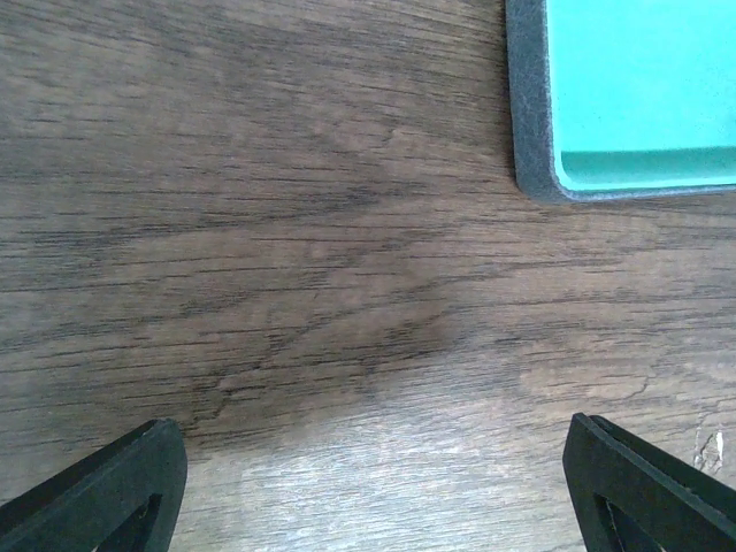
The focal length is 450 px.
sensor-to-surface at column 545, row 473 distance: 132 millimeters
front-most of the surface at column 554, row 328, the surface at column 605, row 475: the surface at column 605, row 475
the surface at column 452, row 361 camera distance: 120 millimeters
